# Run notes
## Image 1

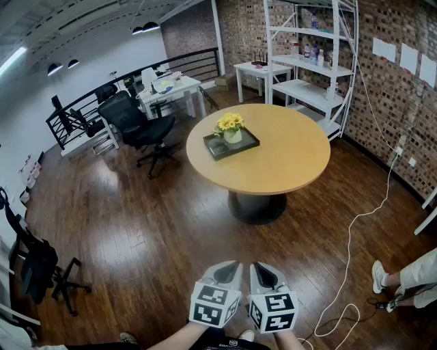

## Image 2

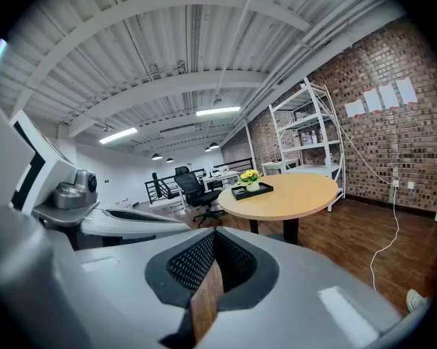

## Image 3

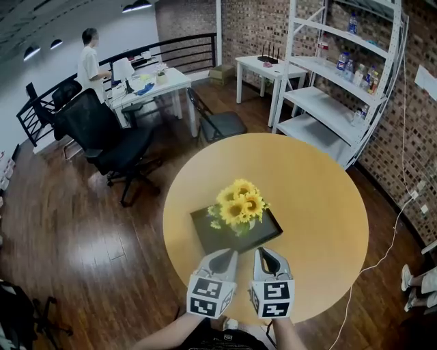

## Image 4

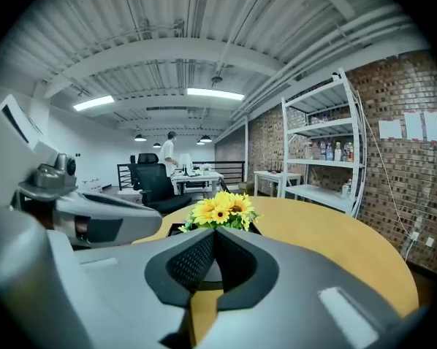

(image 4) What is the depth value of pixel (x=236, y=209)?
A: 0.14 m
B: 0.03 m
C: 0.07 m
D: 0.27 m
D
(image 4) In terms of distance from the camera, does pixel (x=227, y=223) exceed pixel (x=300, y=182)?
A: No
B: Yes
A
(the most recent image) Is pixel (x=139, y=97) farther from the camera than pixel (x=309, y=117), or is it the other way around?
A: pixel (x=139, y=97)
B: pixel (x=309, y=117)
A
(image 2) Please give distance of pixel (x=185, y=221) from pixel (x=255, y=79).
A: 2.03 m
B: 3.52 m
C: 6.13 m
B
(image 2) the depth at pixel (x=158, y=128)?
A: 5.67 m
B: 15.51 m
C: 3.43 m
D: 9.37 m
C
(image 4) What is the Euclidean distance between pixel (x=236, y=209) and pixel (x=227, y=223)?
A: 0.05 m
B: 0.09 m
A
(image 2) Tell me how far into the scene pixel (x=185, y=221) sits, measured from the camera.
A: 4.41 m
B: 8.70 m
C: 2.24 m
C
